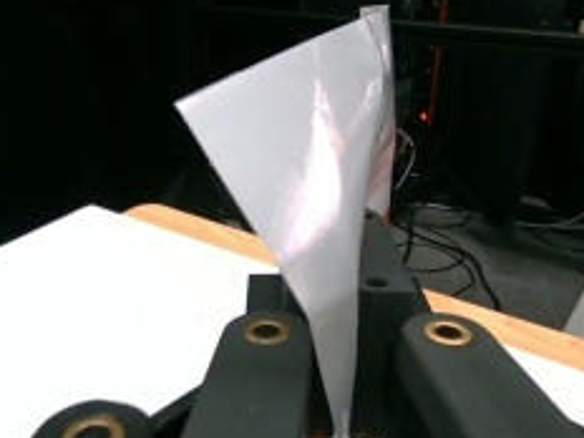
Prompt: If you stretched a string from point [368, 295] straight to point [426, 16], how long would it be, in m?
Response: About 1.924 meters

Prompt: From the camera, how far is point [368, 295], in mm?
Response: About 80 millimeters

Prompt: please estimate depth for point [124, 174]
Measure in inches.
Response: About 53.1 inches

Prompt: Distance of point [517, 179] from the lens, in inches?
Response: About 60.0 inches

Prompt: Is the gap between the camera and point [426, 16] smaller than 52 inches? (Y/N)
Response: N

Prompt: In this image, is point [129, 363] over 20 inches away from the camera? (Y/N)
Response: N

